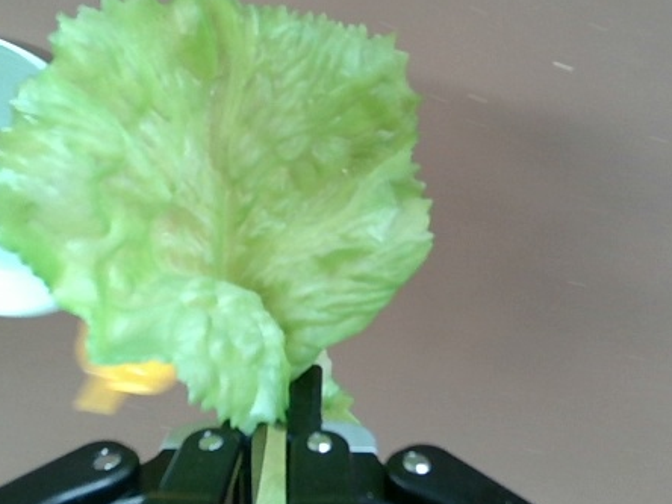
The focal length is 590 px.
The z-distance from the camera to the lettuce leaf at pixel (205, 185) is 14 centimetres.
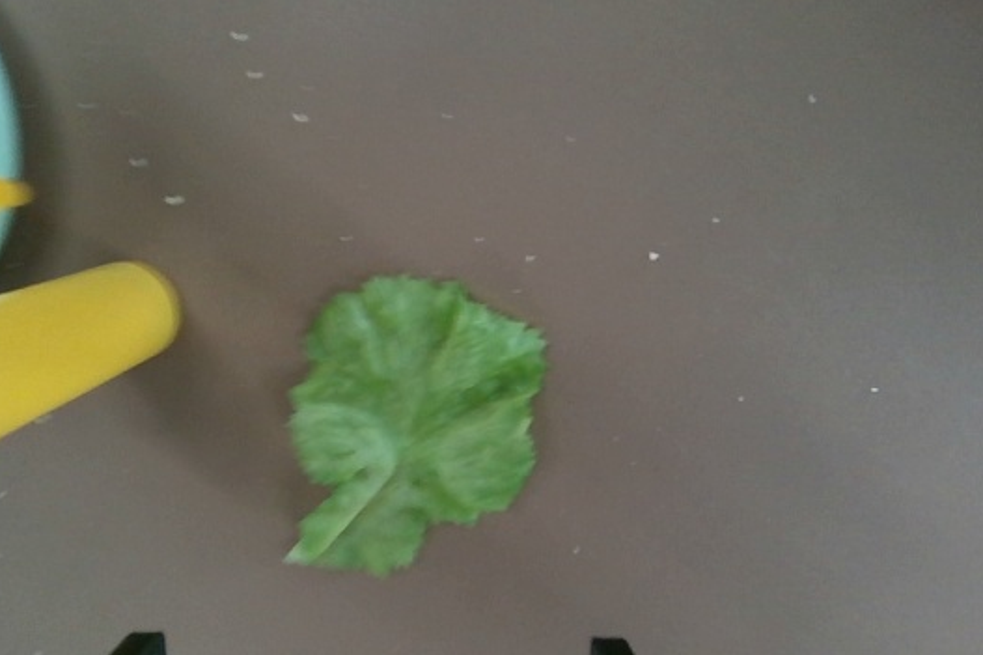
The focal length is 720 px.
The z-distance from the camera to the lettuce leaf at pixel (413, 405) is 33 centimetres.
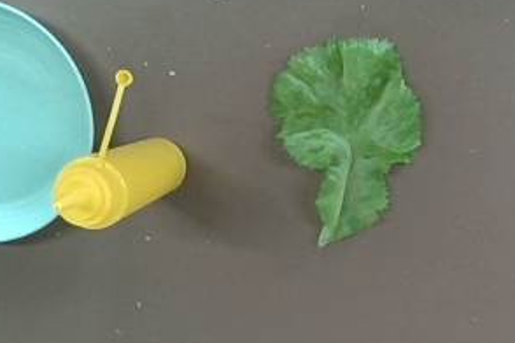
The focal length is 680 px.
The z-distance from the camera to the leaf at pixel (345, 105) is 54 centimetres.
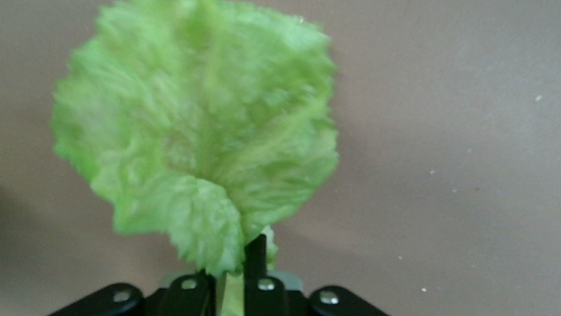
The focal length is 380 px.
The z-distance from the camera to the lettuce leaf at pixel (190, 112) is 14 centimetres.
